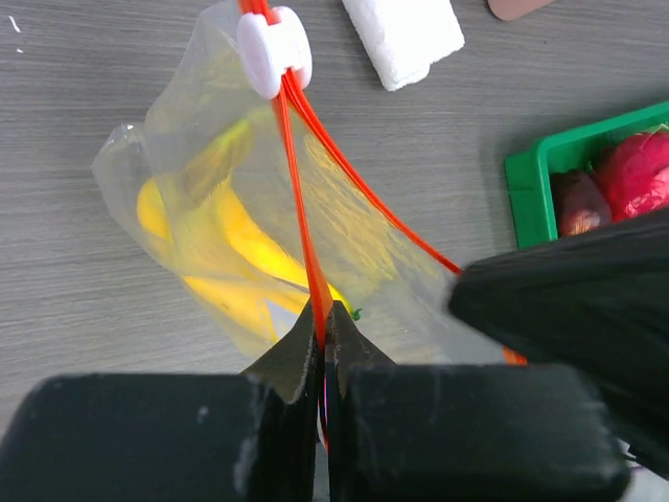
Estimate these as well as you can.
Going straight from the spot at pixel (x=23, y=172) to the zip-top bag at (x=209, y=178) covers 5.2 inches.
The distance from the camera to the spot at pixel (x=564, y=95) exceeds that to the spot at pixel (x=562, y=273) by 15.2 inches.
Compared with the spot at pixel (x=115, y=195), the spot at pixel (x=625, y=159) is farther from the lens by 4.6 inches.
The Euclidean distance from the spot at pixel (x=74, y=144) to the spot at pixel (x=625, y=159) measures 20.8 inches.
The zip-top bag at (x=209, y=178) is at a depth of 13.5 inches.
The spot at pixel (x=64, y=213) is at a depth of 12.3 inches.
